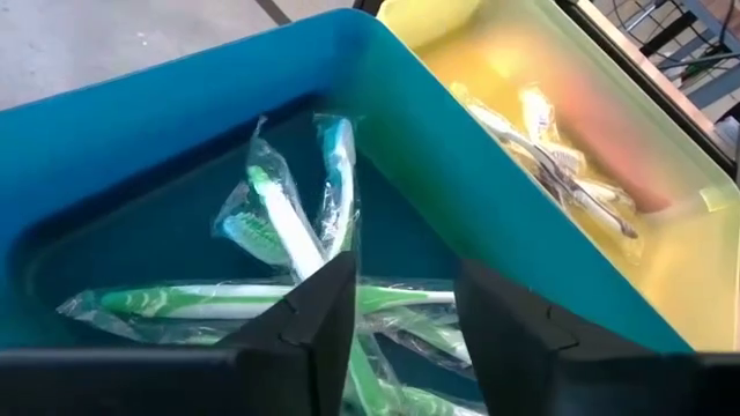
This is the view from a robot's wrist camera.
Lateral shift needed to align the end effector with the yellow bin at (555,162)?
Right: 4.7 inches.
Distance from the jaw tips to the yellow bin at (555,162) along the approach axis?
~6.5 inches.
